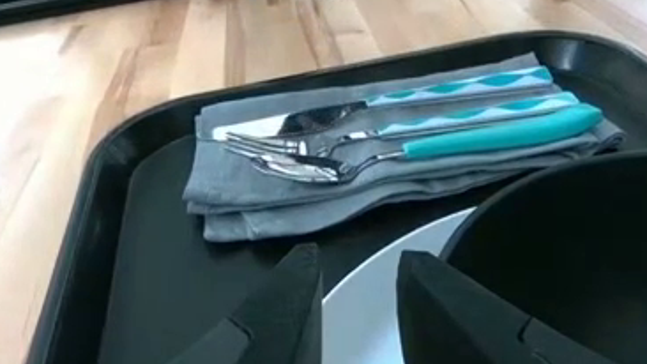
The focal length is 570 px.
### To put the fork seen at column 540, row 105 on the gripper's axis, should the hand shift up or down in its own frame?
Shift down.

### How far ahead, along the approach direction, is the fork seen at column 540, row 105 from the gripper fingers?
22.2 cm along the approach axis.

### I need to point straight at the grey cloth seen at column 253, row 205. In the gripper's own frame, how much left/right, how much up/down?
You'd move 4.0 cm left and 6.8 cm down.

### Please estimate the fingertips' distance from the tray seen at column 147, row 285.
About 20.7 cm from the tray seen at column 147, row 285.

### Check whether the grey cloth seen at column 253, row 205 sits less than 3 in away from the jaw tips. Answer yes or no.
no

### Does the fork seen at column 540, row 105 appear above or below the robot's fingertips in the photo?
The fork seen at column 540, row 105 appears above the robot's fingertips in the photo.

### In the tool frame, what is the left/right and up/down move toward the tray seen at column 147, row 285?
You'd move 9.2 cm left and 9.9 cm down.

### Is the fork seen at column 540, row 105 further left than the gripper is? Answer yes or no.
no

